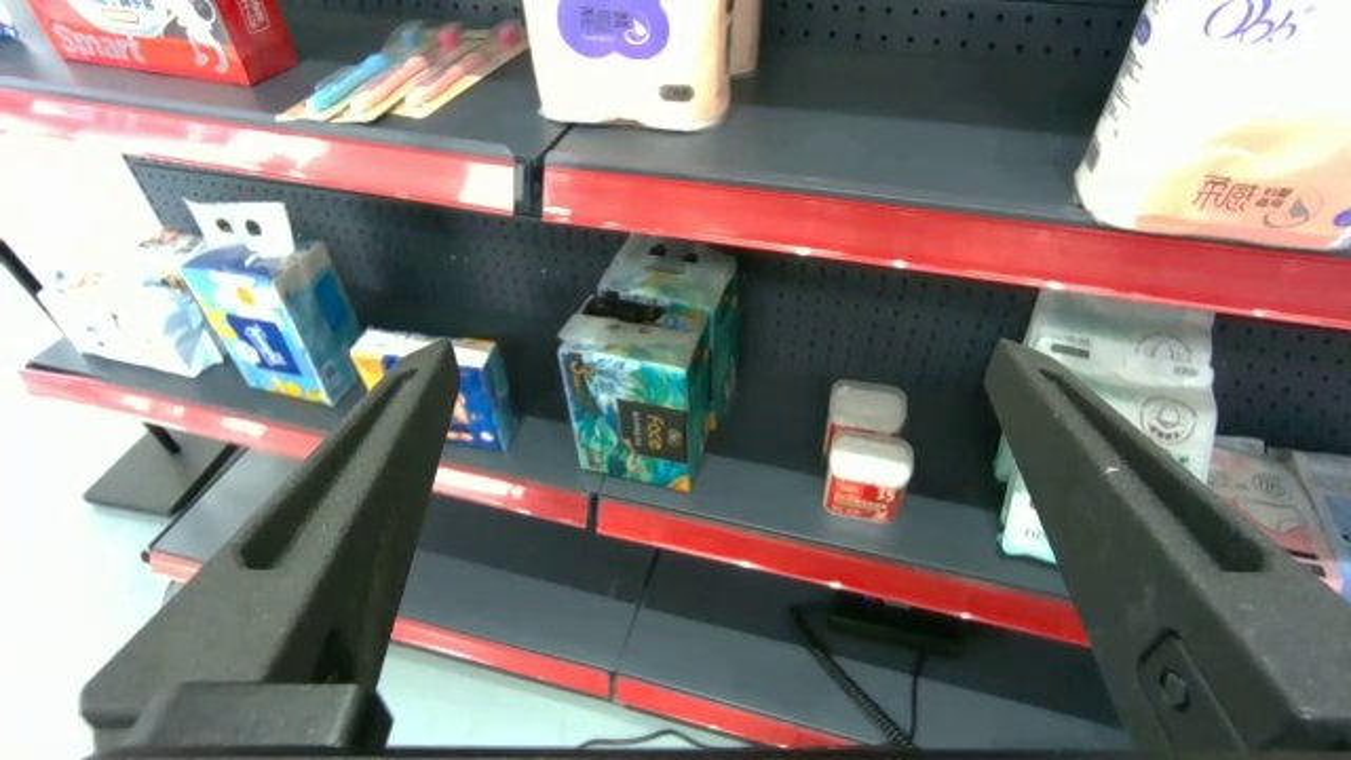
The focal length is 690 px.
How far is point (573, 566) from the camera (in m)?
1.061
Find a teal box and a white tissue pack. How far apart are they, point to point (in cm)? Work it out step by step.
Teal box: at (630, 349), depth ≈ 65.6 cm
White tissue pack: at (625, 53), depth ≈ 50.8 cm
Difference across the image ≈ 21.0 cm
Depth difference = 65.6 - 50.8 = 14.8 cm
Straight-line distance = √(difference across the image² + depth difference²) = √(21.0² + 14.8²) = 25.7 cm
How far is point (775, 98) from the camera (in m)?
0.582
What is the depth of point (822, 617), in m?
1.012
